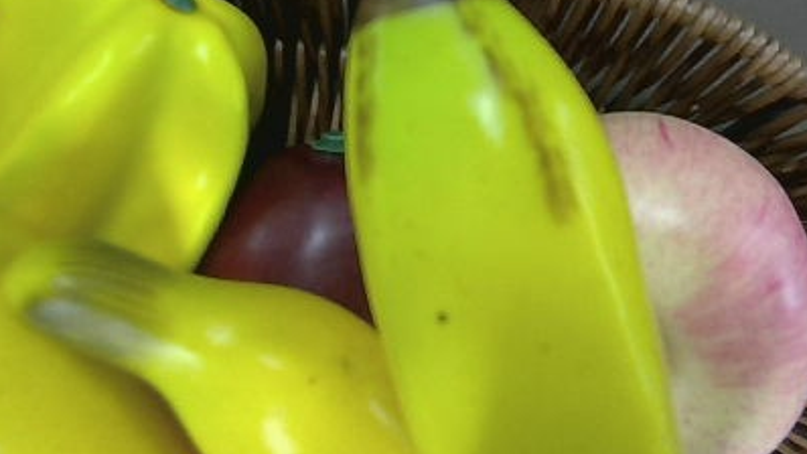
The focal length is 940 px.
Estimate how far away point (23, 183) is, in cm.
17.6
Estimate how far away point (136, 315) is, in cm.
15.2
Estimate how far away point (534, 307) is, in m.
0.112
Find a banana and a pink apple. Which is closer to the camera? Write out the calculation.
Banana: pixel (487, 193), depth: about 11.1 cm
Pink apple: pixel (730, 274), depth: about 17.8 cm
Compare the depths: 11.1 < 17.8
Closer to the camera: banana
